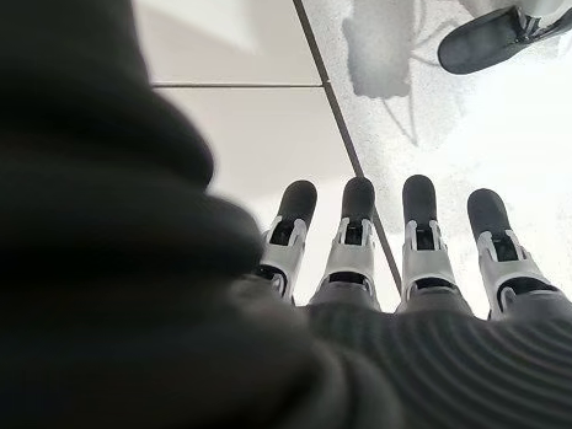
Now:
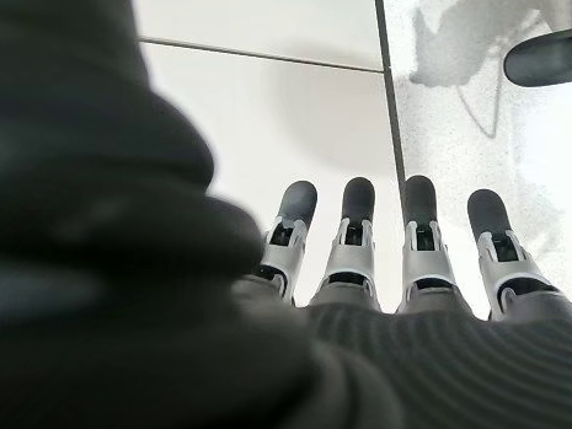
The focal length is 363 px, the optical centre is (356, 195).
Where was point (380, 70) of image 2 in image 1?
[320, 84]
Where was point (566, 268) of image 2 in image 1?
[542, 240]
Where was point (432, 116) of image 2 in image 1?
[380, 120]
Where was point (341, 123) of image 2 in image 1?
[292, 144]
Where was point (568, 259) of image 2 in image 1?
[542, 231]
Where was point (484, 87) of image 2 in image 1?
[424, 83]
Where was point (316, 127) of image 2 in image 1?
[267, 152]
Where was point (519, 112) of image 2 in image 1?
[463, 99]
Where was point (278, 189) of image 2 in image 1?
hidden
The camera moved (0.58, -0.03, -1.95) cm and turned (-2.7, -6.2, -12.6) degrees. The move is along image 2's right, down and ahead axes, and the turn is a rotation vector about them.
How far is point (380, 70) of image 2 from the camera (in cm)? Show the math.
In image 1: (320, 84)
Lens distortion: small
Without the rotation = (320, 84) rotated by (2.7, 6.2, 12.6) degrees = (386, 64)
Disparity in x = 386 - 380 = 6 px, too small to triangulate
Depth: about 47.2 cm
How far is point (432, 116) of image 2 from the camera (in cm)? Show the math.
In image 1: (380, 120)
Lens distortion: small
Without the rotation = (380, 120) rotated by (2.7, 6.2, 12.6) degrees = (438, 112)
Disparity in x = 438 - 432 = 6 px, too small to triangulate
Depth: about 54.4 cm
